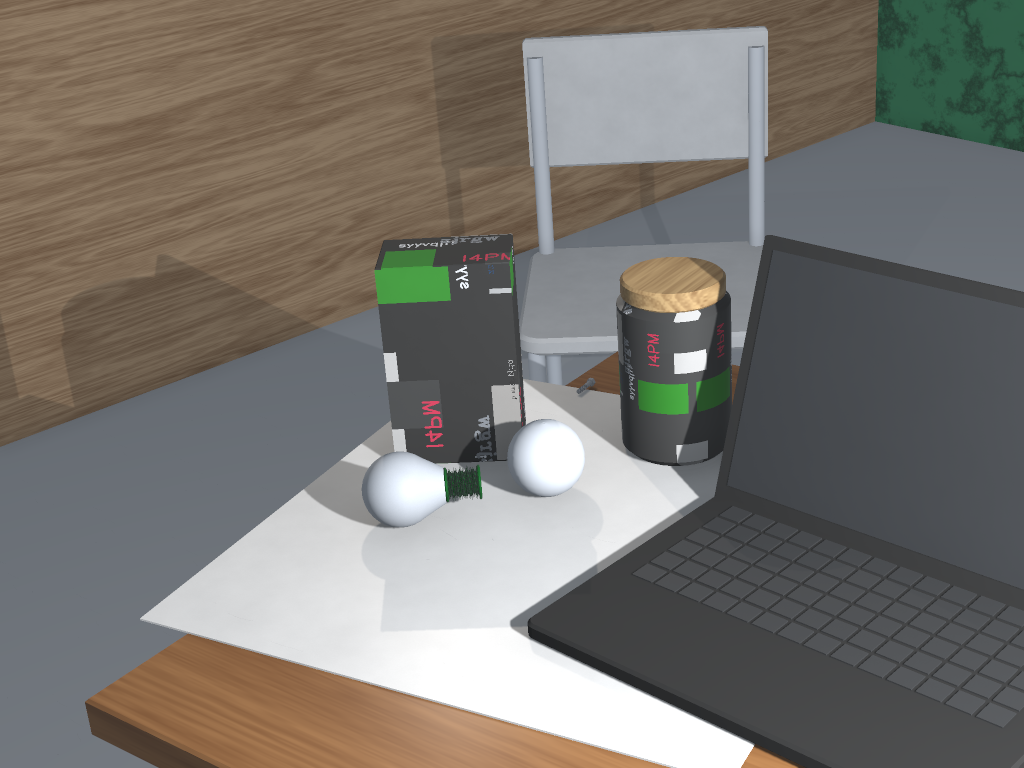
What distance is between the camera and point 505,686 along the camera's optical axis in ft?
3.222

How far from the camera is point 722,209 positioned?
4480 millimetres

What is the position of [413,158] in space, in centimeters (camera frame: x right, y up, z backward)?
(-24.0, 54.8, -395.1)

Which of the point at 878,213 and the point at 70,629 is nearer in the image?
the point at 70,629

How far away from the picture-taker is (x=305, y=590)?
1.096 m

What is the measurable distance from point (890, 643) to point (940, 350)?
7.57 inches

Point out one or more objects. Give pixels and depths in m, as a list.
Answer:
- jar (674,360): 1.176 m
- laptop (843,531): 1.085 m

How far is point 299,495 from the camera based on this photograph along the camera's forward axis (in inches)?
47.95

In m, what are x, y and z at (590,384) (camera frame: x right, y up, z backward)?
(0.065, 0.000, -1.352)

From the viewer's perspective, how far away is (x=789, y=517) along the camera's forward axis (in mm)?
1113

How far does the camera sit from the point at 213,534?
3.039m

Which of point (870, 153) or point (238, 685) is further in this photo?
point (870, 153)

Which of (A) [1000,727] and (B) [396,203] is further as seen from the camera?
(B) [396,203]

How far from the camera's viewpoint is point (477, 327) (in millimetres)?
1198

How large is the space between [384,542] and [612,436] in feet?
0.724

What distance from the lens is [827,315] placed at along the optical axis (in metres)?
1.087

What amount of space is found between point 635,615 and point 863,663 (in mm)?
146

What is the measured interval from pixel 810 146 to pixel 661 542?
4.013 metres
